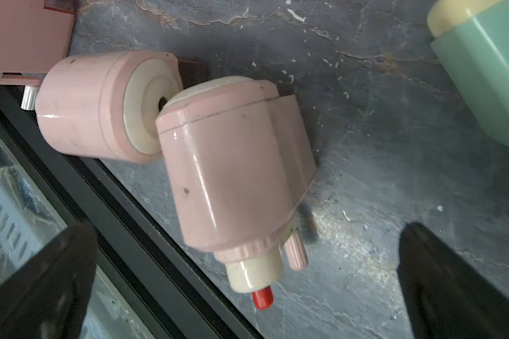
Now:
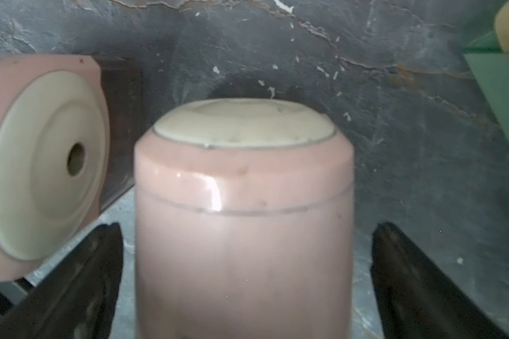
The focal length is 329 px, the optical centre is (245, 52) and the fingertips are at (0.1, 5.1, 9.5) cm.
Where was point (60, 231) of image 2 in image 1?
[157, 143]
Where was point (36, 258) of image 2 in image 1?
[147, 157]
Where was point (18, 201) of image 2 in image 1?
[137, 123]
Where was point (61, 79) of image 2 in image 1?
[155, 63]
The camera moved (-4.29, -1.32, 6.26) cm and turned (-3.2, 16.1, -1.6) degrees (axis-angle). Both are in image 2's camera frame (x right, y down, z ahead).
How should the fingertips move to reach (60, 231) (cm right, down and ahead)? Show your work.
Same point in image 1: (157, 143)
Lens distortion: small
Without the rotation = (157, 143) rotated by (3.2, -16.1, 1.6) degrees = (46, 130)
Shift in y = 130 − 231 = -101 px
Pixels from centre = 130 − 52 = 78 px
Depth = (focal length × move down − pixels from centre × move ahead) ÷ shift = (329 × (-1.32) − 78 × 6.26) ÷ (-101) = (-434.28 − 488.28) ÷ (-101) = -922.56 ÷ (-101) = 9.1 cm
Right of the camera ≈ -5.1 cm
Down from the camera ≈ 4.6 cm
From the fingertips = (right, down, depth) − fingertips = (-5.1, 4.6, 9.1) − (0.1, 5.1, 9.5) = (-5.2, -0.5, -0.4) cm
Would the fingertips close on that exact spot? no
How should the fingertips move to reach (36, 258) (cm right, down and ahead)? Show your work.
Same point in image 1: (147, 157)
Lens distortion: small
Without the rotation = (147, 157) rotated by (3.2, -16.1, 1.6) degrees = (34, 145)
Shift in y = 145 − 258 = -113 px
Pixels from centre = 145 − 52 = 93 px
Depth = (focal length × move down − pixels from centre × move ahead) ÷ shift = (329 × (-1.32) − 93 × 6.26) ÷ (-113) = (-434.28 − 582.18) ÷ (-113) = -1016.46 ÷ (-113) = 9.0 cm
Right of the camera ≈ -5.7 cm
Down from the camera ≈ 5.3 cm
From the fingertips = (right, down, depth) − fingertips = (-5.7, 5.3, 9.0) − (0.1, 5.1, 9.5) = (-5.8, 0.2, -0.5) cm
Would the fingertips close on that exact spot? no
